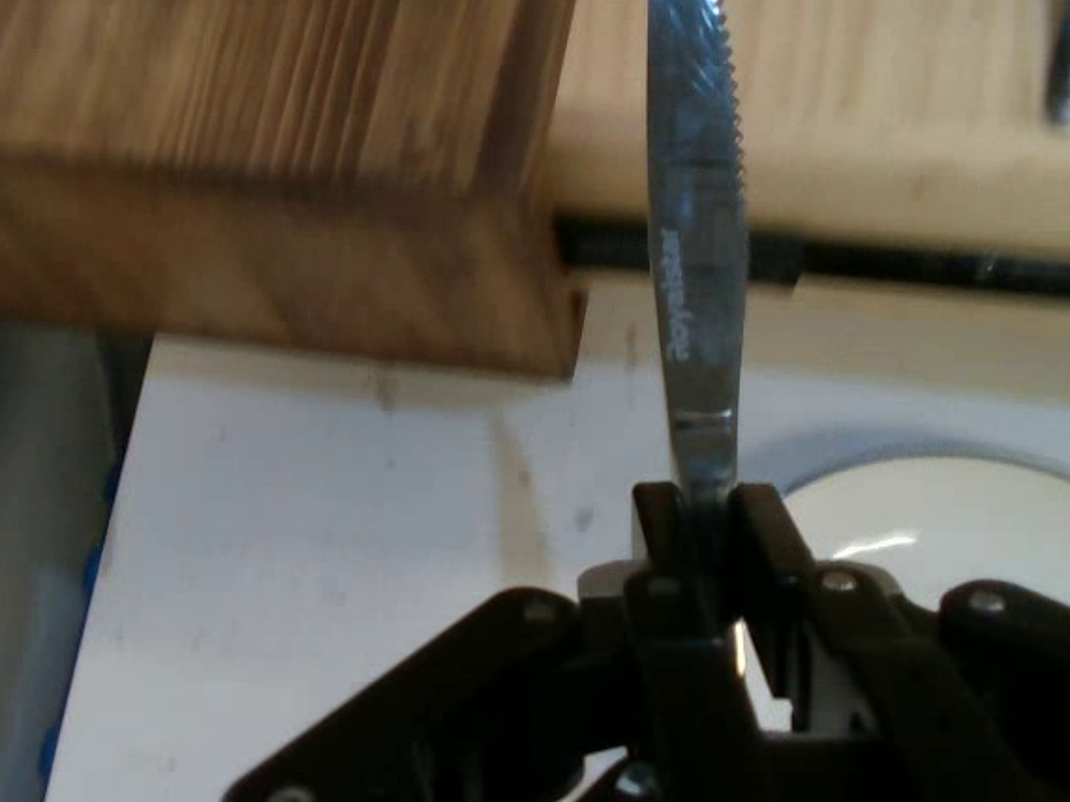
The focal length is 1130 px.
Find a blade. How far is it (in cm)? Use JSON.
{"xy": [697, 200], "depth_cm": 16.6}
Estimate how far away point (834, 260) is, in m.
0.38
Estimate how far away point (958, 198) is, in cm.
33.9
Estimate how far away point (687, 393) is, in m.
0.17
